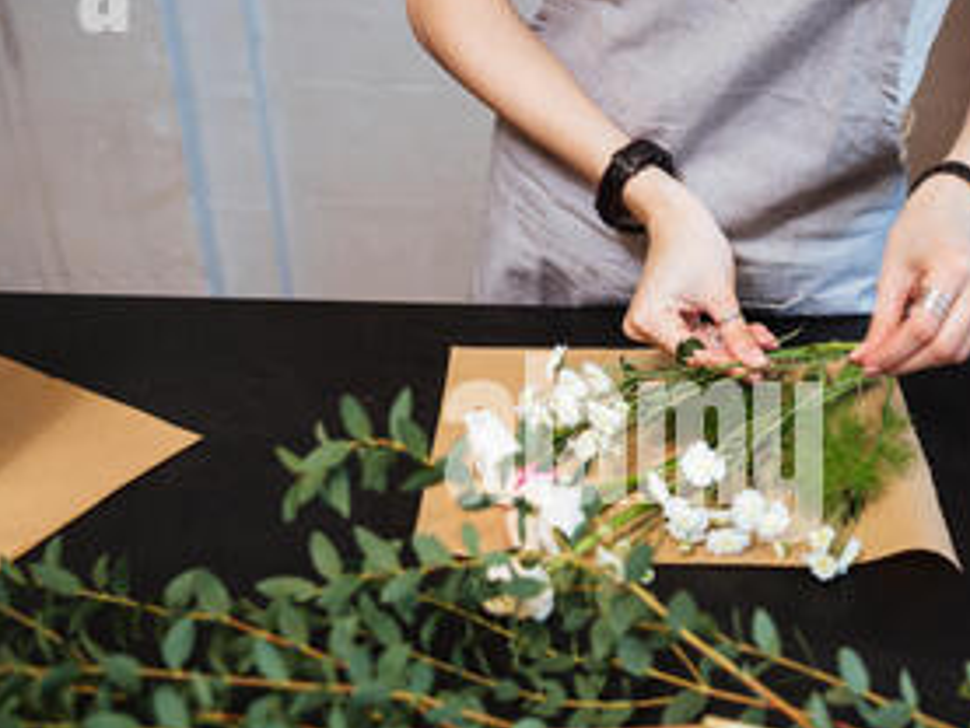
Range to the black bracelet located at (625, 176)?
roughly 1.145 m
